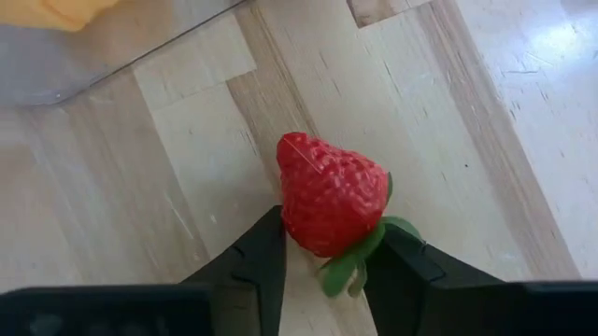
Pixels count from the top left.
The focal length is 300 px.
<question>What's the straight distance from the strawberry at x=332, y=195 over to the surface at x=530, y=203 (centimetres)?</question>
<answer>Straight line: 9.4 centimetres.</answer>
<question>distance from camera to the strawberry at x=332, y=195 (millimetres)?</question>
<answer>Maybe 84 millimetres.</answer>
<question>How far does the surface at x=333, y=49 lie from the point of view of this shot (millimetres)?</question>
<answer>Close to 120 millimetres.</answer>
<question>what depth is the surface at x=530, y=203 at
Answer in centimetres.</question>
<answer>I'd say 12.3 centimetres.</answer>
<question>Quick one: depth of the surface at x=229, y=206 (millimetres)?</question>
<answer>The depth is 113 millimetres.</answer>
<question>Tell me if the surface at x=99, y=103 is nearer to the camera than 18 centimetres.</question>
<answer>Yep.</answer>
